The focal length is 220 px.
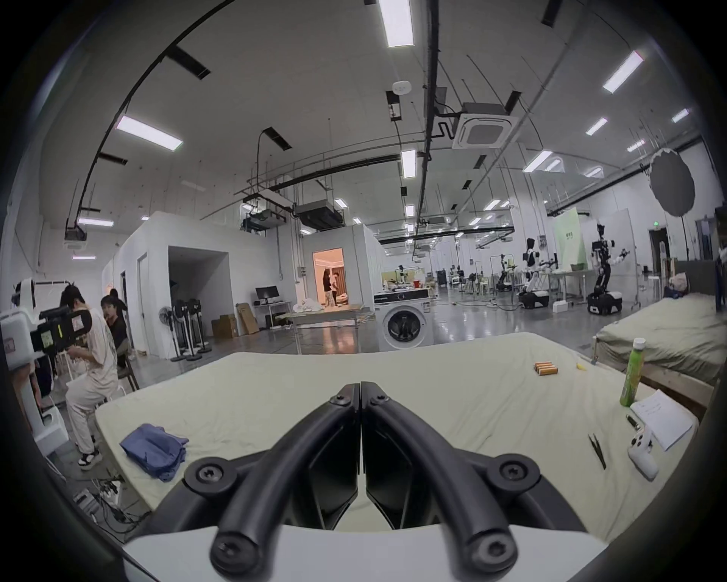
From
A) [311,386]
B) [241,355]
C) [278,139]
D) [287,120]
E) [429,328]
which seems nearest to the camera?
[311,386]

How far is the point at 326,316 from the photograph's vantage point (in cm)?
237.1

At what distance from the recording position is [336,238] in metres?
7.52

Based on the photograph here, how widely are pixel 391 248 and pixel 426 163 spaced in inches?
175.54

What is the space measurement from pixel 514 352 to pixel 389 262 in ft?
26.37

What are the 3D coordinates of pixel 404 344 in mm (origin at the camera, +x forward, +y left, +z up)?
(2256, -438, -573)

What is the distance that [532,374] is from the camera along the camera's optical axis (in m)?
0.58

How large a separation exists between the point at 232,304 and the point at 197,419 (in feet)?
18.37

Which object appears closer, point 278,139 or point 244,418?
point 244,418

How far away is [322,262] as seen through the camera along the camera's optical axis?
26.186 feet

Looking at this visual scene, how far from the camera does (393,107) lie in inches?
164.27

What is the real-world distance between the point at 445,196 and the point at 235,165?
8.34 meters

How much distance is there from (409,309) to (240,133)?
608.1cm

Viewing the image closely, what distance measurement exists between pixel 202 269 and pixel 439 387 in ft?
23.62

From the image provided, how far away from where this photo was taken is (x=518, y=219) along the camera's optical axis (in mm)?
5638

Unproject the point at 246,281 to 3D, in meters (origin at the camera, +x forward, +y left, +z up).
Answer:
(5.836, 3.498, 0.307)

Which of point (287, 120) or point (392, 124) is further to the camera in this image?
point (392, 124)

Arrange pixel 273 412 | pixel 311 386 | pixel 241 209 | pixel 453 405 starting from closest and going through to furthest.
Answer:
pixel 453 405 → pixel 273 412 → pixel 311 386 → pixel 241 209

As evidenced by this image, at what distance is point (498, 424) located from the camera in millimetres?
403

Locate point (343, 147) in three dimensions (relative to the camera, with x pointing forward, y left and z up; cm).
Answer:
(545.0, 60.5, 425.9)

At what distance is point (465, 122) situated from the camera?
8.105ft

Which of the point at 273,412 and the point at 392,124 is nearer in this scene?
the point at 273,412

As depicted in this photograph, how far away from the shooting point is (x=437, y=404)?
0.58 metres
